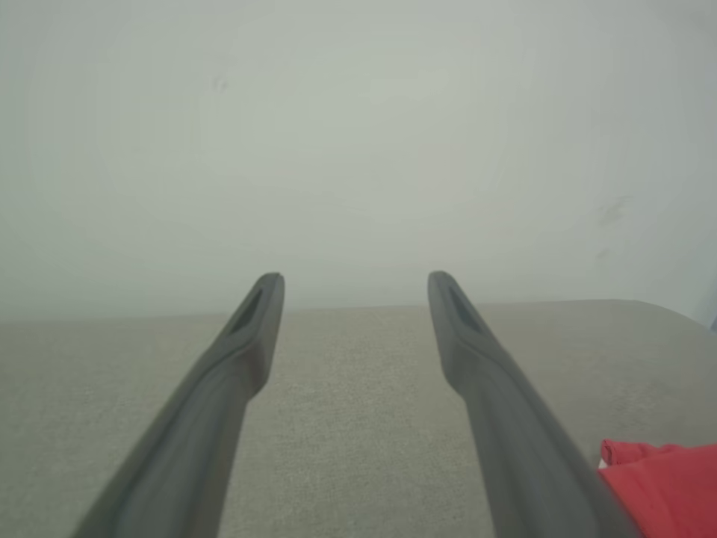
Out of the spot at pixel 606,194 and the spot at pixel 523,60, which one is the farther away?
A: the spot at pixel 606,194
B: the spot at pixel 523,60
A
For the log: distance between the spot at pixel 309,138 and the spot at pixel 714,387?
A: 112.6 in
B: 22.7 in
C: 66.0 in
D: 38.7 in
B
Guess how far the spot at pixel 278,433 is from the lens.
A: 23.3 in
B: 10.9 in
B
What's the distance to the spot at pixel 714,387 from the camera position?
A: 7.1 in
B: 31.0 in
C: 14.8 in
C
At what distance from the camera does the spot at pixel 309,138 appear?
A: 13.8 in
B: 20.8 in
B
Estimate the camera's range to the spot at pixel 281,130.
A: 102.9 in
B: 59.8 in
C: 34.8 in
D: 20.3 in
D
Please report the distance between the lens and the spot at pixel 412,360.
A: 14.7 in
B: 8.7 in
A
